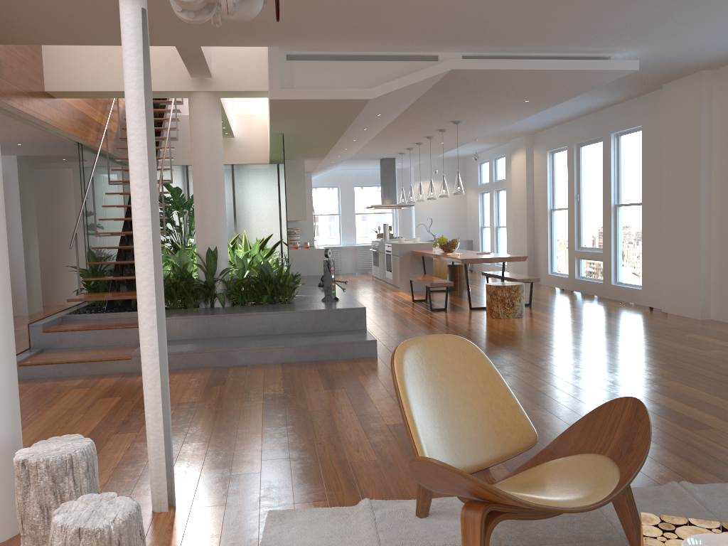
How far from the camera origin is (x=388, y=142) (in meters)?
10.5

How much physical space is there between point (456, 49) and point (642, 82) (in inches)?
115

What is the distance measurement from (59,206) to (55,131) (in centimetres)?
393

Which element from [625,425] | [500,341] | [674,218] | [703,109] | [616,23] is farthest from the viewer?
[674,218]

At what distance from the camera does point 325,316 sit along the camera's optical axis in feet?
20.0

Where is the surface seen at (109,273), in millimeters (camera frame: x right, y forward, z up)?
(-3149, 7811, -4)

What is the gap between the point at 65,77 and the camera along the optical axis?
20.3 feet

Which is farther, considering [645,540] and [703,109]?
[703,109]

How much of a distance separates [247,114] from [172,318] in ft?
18.6

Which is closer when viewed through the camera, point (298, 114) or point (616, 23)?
point (616, 23)

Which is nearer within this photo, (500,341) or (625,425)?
(625,425)

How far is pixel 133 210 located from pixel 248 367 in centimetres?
300

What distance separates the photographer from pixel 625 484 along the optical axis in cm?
188

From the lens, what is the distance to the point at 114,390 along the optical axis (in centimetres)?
470

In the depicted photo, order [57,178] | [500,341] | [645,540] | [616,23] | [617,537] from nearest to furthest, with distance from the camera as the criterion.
[645,540] < [617,537] < [616,23] < [500,341] < [57,178]

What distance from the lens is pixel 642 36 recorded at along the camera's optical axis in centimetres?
543

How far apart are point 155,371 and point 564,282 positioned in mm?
8899

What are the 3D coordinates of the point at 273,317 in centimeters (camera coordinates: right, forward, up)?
(-87, 603, -42)

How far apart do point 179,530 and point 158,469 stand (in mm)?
276

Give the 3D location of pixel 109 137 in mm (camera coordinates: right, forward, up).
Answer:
(-3489, 8656, 1859)

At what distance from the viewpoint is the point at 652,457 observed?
305 cm

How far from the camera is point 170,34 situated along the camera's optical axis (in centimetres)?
493

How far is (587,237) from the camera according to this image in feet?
32.1
